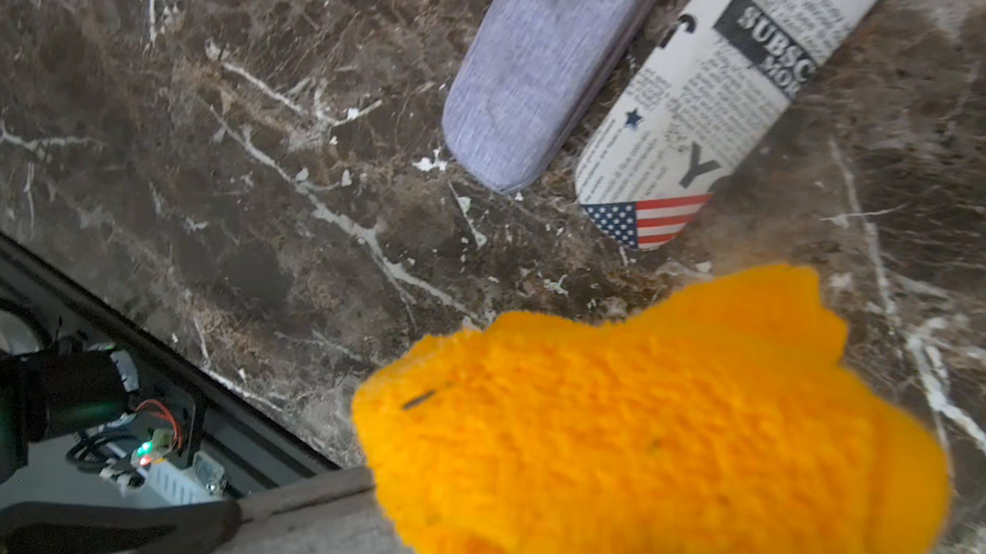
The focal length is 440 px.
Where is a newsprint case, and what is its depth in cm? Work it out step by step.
Location: (722, 100)
Edges: (678, 17), (787, 108)
Apparent size = √((787 - 678)² + (108 - 17)²) = 142 px
Actual size ≈ 5.8 cm
Depth = focal length · actual size / apparent size = 440 · 5.8 / 142 = 18.0 cm
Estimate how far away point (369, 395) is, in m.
0.078
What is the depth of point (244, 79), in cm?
32.0
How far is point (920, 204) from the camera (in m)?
0.196
